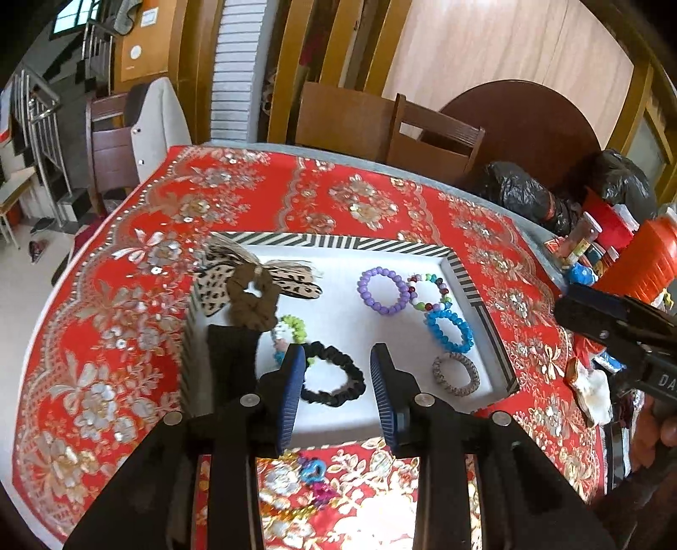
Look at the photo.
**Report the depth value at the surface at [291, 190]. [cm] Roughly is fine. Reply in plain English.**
43 cm.

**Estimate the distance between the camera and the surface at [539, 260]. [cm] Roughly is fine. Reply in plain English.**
52 cm, roughly.

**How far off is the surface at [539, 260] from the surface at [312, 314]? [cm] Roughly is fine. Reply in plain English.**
Estimated: 60 cm.

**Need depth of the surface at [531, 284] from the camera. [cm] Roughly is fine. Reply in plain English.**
Around 43 cm.

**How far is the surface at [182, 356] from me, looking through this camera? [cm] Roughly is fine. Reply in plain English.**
18 cm, roughly.

